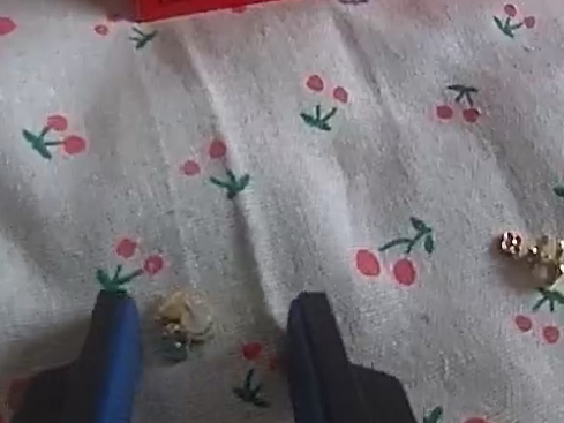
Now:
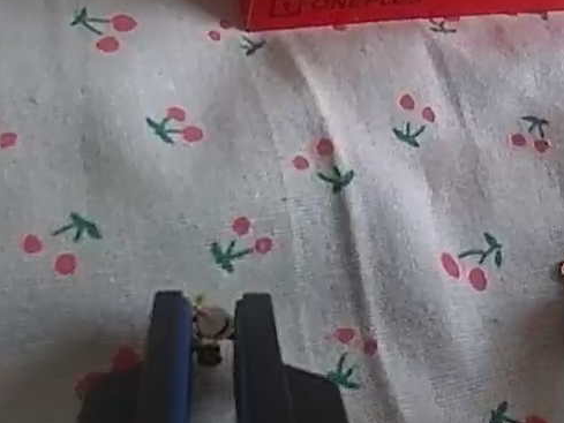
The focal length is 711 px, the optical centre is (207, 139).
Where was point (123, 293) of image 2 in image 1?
[10, 324]
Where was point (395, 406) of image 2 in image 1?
out of view
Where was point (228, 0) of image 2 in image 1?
out of view
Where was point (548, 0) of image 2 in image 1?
out of view
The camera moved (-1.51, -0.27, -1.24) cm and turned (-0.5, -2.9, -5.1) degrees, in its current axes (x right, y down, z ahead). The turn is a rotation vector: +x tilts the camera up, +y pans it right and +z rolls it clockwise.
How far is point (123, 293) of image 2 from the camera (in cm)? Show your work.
Same point in image 1: (10, 324)
Lens distortion: too large to triangulate
Depth by eye ~ 12.8 cm
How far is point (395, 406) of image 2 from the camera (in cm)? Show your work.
Same point in image 1: out of view, so can't triangulate
Depth by eye ~ 12.1 cm
